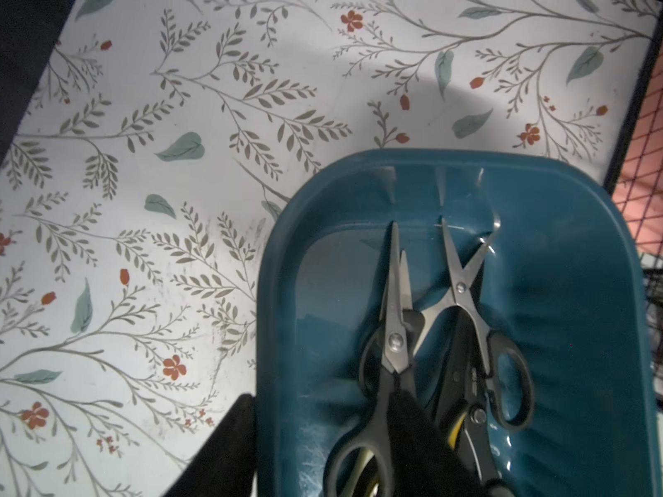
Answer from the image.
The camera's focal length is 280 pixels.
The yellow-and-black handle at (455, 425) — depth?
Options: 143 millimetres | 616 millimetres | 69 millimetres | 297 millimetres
143 millimetres
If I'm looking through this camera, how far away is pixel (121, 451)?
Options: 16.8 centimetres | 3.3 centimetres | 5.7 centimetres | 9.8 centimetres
16.8 centimetres
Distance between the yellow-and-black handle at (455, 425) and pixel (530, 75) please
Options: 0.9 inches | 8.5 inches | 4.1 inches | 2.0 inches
8.5 inches
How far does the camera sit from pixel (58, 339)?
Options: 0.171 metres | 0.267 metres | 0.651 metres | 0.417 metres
0.171 metres
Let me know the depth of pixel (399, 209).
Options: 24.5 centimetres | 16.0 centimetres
16.0 centimetres
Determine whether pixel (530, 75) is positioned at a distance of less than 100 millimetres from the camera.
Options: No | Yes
No
